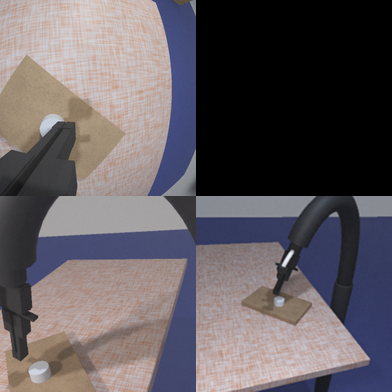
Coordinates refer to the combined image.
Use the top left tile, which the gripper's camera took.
Determine the distance from the spot at pixel (3, 82) to the box seen at (44, 99). No need to be exact.

About 0.10 m, straight-line.

I need to know if the box seen at (44, 99) is closer than 0.1 m to the camera. Write 1 for yes and 0 for no.

0

Please tell me the depth of the cap seen at (49, 123) as seen from the camera. No need to be exact.

Somewhere near 0.15 m.

Along the viewing direction, how far away is the spot at pixel (91, 81)? No need to be exact.

Roughly 0.20 m.

I need the actual distance from the cap seen at (49, 123) to the spot at pixel (183, 129), not the on-screen one. No need to be exact.

Approximately 2.81 m.

i need the depth for the spot at pixel (99, 1)
No need to be exact.

It's about 0.18 m away.

distance from camera to the spot at pixel (108, 114)? No need to be exact.

Roughly 0.23 m.

What's the distance from my viewpoint to the spot at pixel (3, 82)? No need to be exact.

Roughly 0.14 m from the viewpoint.

